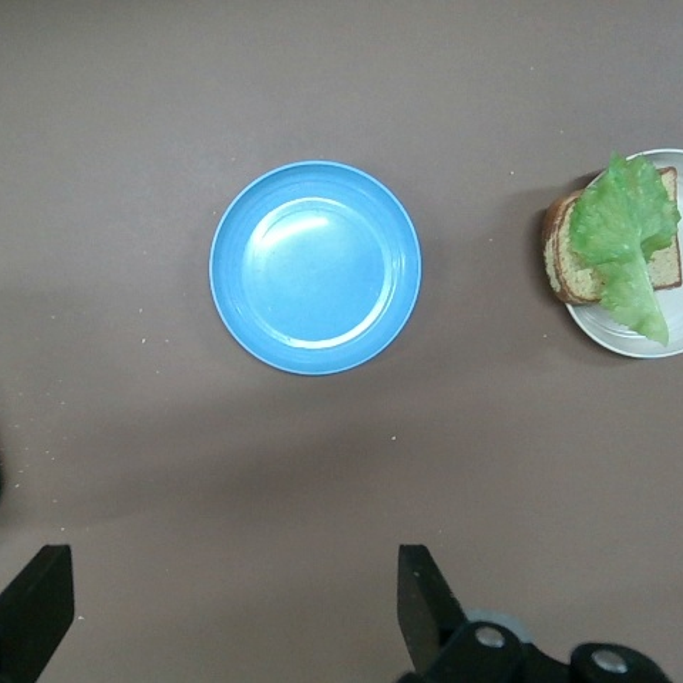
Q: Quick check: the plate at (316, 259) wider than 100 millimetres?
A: yes
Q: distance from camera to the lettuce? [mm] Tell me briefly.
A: Roughly 475 millimetres from the viewpoint.
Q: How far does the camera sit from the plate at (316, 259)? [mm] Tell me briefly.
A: Estimated at 528 millimetres.
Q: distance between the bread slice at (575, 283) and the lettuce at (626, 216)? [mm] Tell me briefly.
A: Looks like 68 millimetres.
